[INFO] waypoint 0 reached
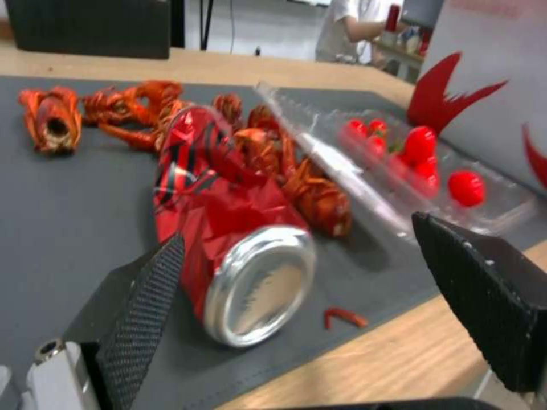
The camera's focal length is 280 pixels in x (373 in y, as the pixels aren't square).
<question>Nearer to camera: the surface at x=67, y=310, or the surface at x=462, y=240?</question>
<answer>Going with the surface at x=462, y=240.</answer>
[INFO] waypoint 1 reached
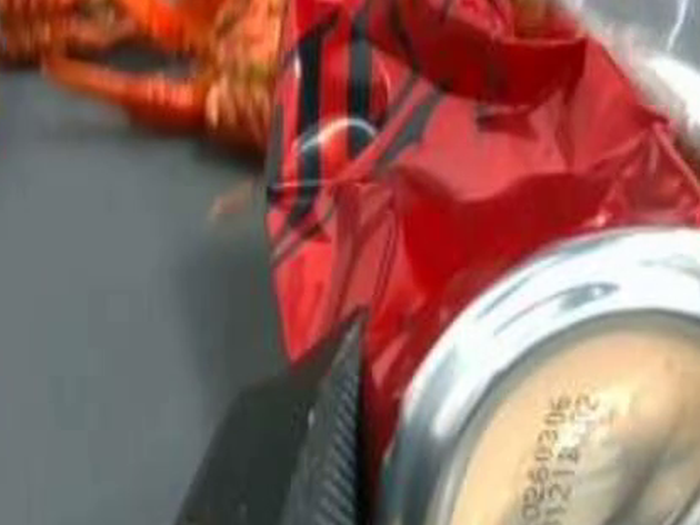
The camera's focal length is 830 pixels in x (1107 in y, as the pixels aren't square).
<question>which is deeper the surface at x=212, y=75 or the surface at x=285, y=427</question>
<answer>I'd go with the surface at x=212, y=75.</answer>
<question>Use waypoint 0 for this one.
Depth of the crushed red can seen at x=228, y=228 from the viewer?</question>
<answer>Roughly 129 mm.</answer>
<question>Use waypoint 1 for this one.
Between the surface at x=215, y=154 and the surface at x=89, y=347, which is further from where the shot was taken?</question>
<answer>The surface at x=215, y=154, I'd say.</answer>
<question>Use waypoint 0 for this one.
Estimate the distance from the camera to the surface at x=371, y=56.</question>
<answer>About 1775 mm.</answer>
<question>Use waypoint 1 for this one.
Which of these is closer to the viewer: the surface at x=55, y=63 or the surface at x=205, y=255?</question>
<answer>Looks like the surface at x=205, y=255.</answer>
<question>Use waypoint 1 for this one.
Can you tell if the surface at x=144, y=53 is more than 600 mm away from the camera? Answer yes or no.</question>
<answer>No.</answer>
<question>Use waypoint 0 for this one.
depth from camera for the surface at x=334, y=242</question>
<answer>The surface at x=334, y=242 sits about 200 mm away.</answer>
